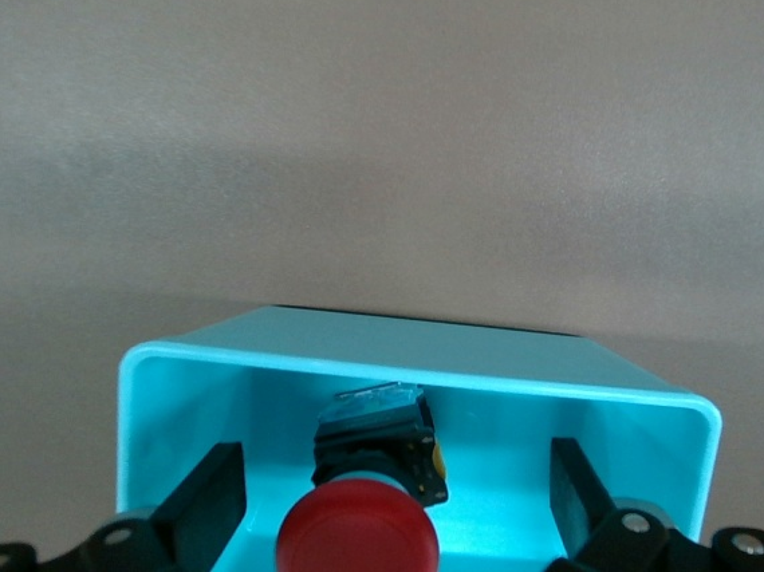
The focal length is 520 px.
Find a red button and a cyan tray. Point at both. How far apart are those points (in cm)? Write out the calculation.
Red button: pixel (361, 519), depth ≈ 11.4 cm
Cyan tray: pixel (176, 371), depth ≈ 13.7 cm
Difference in the image plane ≈ 5.9 cm
Depth difference = 13.7 - 11.4 = 2.3 cm
Total distance = √(difference in the image plane² + depth difference²) = √(5.9² + 2.3²) = 6.3 cm
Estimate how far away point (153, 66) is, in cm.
17.8
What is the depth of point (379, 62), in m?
0.18
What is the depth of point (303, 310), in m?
0.19
